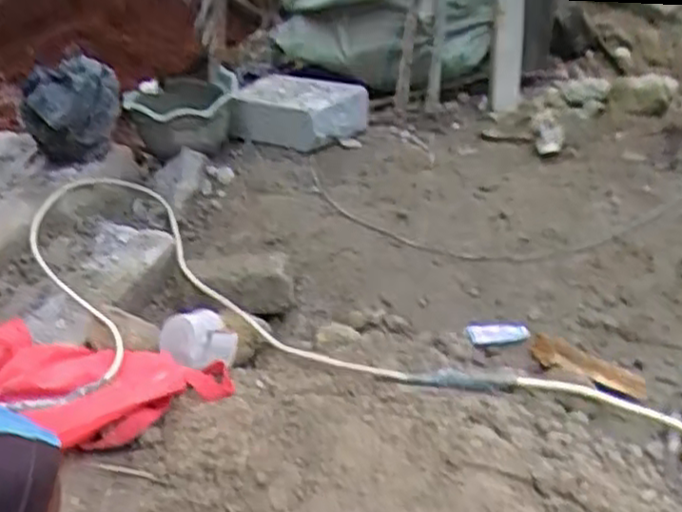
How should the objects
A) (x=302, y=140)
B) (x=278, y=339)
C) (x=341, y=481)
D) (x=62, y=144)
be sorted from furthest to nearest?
(x=302, y=140)
(x=62, y=144)
(x=278, y=339)
(x=341, y=481)

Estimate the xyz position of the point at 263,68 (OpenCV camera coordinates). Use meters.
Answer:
(-0.231, -0.563, 2.202)

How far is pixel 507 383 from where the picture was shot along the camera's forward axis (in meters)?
1.021

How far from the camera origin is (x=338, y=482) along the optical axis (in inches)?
35.86

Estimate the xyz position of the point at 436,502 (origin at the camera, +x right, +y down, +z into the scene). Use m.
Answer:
(0.107, 0.279, 0.844)

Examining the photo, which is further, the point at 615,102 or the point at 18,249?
the point at 615,102

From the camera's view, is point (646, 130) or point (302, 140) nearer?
point (646, 130)

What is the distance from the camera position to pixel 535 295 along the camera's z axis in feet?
3.817

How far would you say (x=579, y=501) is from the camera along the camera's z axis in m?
0.848

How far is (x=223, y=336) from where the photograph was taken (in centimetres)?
113.8

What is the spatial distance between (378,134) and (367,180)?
0.365 m

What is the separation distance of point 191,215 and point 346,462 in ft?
2.258

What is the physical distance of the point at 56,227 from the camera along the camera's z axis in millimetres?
1344

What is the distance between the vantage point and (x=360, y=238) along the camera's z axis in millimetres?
1394

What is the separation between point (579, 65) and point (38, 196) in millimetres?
1212

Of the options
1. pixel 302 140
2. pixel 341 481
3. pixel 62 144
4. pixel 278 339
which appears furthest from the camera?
pixel 302 140

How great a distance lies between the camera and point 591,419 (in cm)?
97.7

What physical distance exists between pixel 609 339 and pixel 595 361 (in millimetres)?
63

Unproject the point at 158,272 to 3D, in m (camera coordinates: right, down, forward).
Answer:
(-0.321, 0.029, 1.282)

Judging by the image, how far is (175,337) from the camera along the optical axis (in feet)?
3.709

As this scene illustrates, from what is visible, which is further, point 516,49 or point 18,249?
point 516,49

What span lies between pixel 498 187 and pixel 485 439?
669 millimetres

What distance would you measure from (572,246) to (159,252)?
734 millimetres
